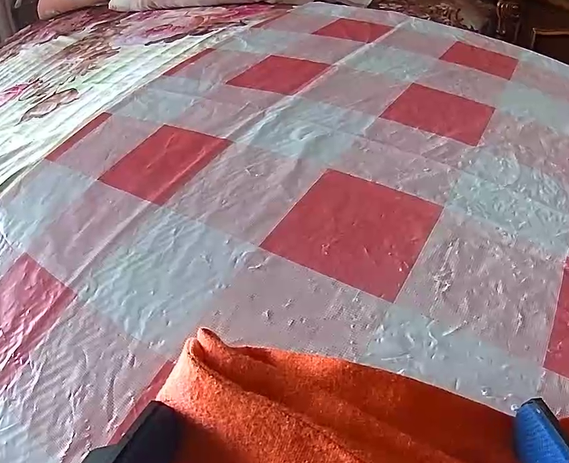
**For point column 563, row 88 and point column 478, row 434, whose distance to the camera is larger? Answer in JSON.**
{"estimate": "point column 563, row 88"}

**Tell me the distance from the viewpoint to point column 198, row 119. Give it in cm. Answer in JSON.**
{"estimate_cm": 25.2}

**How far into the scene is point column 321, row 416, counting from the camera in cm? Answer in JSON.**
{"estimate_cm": 8.9}

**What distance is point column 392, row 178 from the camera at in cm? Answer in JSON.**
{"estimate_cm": 19.2}

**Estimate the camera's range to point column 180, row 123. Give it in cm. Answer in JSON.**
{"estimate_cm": 25.2}

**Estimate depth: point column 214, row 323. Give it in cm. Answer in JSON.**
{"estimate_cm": 14.7}

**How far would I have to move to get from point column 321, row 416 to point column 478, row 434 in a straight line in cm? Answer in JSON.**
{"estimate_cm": 4.1}

